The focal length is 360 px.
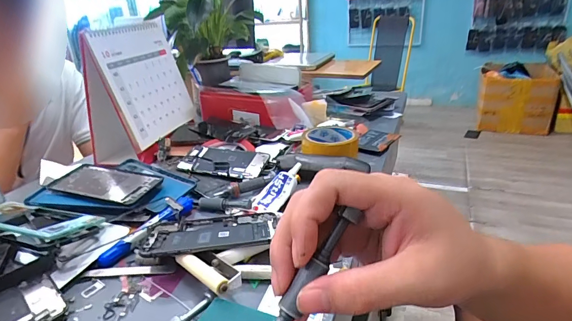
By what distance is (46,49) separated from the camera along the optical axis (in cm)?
86.9

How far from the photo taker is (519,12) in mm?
2316

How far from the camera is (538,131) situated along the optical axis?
2.294 meters

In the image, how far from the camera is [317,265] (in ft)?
0.676

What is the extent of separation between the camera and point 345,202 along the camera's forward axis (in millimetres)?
203

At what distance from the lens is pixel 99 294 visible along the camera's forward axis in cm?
35.6

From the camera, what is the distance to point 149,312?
33.4 centimetres

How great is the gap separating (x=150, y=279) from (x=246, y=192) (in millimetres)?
178

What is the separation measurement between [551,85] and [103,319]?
267.1cm

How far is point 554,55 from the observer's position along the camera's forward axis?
2303 millimetres

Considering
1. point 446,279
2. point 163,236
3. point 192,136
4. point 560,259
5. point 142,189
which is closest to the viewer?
point 446,279

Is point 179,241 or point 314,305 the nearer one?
point 314,305

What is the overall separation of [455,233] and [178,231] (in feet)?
1.013

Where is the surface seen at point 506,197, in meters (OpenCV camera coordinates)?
(1.067, 0.180, 1.721)

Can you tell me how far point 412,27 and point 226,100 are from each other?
6.715 feet

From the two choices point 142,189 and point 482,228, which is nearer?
point 142,189

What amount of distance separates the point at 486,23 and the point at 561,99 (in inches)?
26.82

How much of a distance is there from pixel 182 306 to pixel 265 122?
0.443 m

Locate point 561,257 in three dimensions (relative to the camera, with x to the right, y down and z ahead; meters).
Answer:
(0.260, 0.092, 0.336)

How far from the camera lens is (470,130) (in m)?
2.497

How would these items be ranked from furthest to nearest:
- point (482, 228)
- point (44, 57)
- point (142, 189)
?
point (482, 228)
point (44, 57)
point (142, 189)

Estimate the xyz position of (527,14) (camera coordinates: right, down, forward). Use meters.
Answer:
(1.576, -0.953, 2.318)

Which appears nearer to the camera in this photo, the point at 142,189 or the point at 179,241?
the point at 179,241
